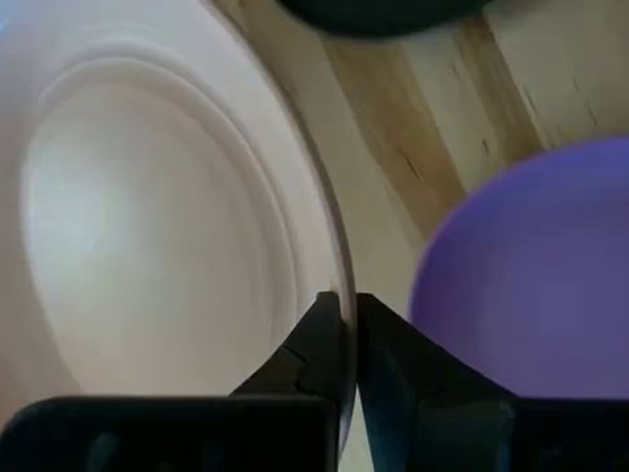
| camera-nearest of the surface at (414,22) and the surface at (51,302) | the surface at (51,302) |
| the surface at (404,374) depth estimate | 0.065 metres |
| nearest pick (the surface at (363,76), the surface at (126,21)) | the surface at (126,21) |
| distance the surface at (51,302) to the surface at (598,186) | 0.252 metres |
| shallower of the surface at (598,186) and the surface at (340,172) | the surface at (598,186) |
